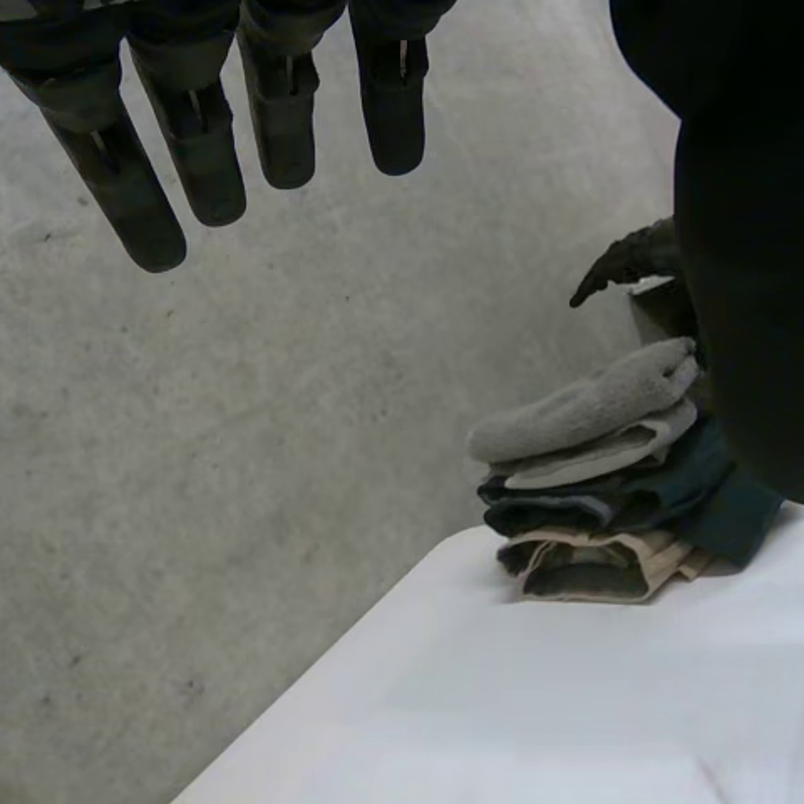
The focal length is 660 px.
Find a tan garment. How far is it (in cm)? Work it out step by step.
Location: (560, 565)
Opposite edges: (503, 565), (704, 568)
Size in the image = √((704 - 503)² + (568 - 565)²) = 201 px
Real size ≈ 18.1 cm
Distance = focal length · real size / size in the image = 660 · 18.1 / 201 = 59.4 cm
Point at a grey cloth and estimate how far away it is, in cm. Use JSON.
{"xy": [652, 377], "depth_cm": 53.8}
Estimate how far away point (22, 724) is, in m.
0.57
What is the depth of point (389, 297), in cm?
105.4
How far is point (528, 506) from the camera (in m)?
0.61
